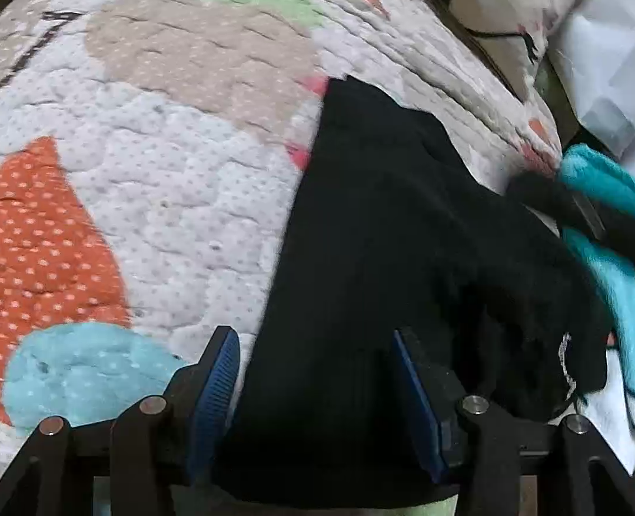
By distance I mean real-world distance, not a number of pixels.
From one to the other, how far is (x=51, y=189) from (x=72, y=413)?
3.00 inches

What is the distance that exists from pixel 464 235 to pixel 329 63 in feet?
0.441

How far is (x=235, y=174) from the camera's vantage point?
0.473 feet

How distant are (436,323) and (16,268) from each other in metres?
0.171

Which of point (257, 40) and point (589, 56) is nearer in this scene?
point (257, 40)

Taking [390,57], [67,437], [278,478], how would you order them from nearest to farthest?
[67,437], [278,478], [390,57]

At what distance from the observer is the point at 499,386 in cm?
16.2

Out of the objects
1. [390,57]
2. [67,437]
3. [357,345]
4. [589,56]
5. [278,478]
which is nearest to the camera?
[67,437]

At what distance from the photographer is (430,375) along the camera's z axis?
91 millimetres

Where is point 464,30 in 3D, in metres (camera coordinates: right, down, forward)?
(0.196, -0.299, 0.383)

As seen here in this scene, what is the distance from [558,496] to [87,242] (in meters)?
0.149

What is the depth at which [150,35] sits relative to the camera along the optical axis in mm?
137

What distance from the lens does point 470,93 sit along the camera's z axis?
30.2 centimetres

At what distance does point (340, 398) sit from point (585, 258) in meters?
0.356

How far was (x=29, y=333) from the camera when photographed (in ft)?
0.280

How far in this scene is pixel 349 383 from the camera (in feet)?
0.432

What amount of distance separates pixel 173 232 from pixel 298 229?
0.052m

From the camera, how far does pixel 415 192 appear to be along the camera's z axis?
0.173 m

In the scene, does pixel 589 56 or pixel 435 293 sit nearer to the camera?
pixel 435 293

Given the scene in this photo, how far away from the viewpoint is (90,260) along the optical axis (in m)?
0.103

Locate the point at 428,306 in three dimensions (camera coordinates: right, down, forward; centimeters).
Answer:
(5.1, 2.3, 16.1)

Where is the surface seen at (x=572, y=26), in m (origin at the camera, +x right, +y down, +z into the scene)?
(0.440, -0.388, 0.405)
